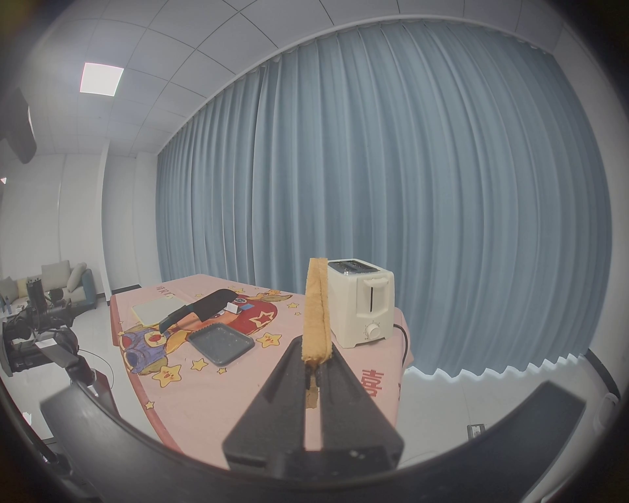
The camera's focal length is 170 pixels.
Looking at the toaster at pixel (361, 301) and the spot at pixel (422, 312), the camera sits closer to the toaster at pixel (361, 301).
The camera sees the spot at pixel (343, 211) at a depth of 104.2 cm.
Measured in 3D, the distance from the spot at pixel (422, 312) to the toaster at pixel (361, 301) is 89.0 cm.
